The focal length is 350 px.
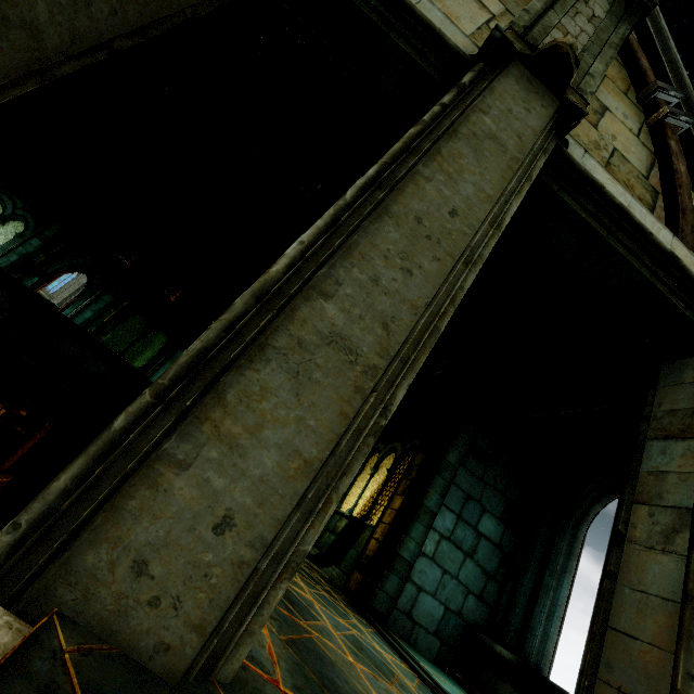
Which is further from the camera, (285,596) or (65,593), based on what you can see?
(285,596)

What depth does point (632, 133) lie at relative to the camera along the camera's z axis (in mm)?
4129

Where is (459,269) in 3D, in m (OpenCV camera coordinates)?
(0.65, -0.45, 2.00)

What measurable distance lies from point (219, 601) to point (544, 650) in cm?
622

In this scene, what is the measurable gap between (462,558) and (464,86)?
645cm

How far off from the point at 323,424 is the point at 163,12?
107 inches

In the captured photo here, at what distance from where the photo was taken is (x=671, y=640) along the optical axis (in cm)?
224

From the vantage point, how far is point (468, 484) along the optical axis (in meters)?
6.23

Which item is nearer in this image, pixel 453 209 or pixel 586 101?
pixel 453 209

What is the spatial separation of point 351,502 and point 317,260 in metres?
8.95

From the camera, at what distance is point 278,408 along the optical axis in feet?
4.23

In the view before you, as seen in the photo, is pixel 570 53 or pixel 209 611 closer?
pixel 209 611

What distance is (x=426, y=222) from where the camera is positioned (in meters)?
1.81

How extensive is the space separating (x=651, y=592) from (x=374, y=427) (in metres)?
2.64

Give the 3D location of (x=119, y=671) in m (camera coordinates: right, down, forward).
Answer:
(-0.58, 0.83, 0.89)

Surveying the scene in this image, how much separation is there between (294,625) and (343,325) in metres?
2.13

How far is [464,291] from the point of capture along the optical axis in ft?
6.61

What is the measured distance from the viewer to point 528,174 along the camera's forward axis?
8.34ft

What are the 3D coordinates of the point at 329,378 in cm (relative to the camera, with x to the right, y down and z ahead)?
(-7, 13, 139)

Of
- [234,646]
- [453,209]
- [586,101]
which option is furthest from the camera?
[586,101]

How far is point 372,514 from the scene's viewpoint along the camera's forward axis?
24.8ft

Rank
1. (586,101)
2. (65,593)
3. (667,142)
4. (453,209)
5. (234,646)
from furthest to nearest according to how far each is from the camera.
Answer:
(667,142) > (586,101) > (453,209) > (234,646) > (65,593)

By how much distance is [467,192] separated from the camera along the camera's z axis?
199cm
